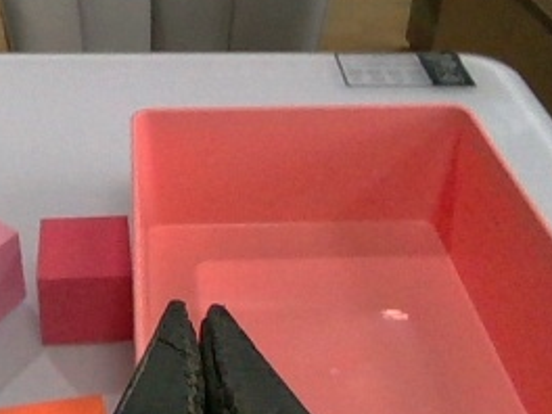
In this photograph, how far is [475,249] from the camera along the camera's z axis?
0.621 meters

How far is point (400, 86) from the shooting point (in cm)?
88.8

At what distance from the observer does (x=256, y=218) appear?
665mm

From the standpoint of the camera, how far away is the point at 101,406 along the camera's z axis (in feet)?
1.424

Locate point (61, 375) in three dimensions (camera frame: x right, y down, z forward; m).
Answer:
(-0.139, 0.109, 0.533)

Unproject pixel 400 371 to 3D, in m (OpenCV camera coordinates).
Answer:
(0.077, 0.105, 0.566)

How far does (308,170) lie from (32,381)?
0.848 feet

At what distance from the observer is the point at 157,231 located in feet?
2.122

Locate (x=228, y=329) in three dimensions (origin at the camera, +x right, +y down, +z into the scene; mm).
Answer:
(-5, 14, 94)

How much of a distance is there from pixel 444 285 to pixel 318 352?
121mm

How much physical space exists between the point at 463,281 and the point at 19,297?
318mm

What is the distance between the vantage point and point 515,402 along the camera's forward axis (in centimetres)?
55.8

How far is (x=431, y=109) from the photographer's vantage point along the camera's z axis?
634 millimetres

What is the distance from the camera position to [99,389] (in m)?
0.527

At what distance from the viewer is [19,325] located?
56.0 centimetres
